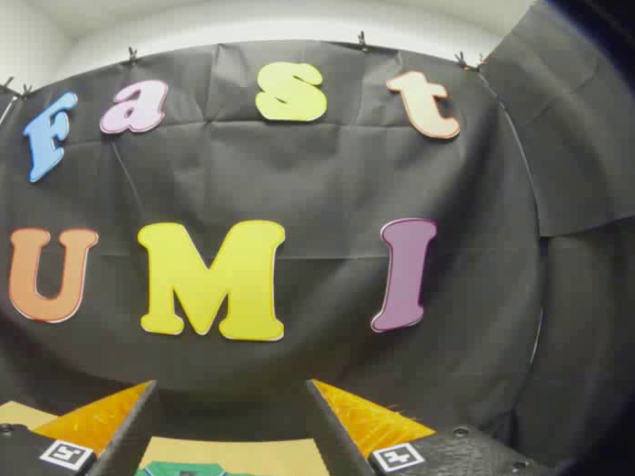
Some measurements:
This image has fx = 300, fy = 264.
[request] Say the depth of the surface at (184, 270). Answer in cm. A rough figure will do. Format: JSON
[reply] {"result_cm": 62}
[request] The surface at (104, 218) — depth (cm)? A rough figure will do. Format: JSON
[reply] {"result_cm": 61}
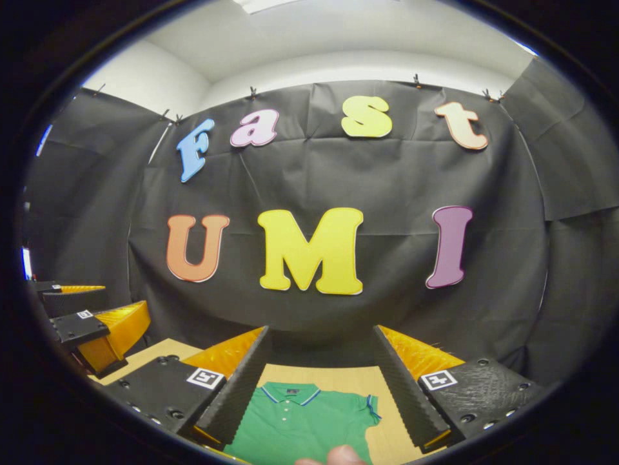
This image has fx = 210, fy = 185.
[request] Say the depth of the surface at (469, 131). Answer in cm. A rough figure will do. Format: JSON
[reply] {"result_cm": 60}
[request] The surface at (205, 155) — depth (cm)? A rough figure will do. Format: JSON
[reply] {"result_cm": 84}
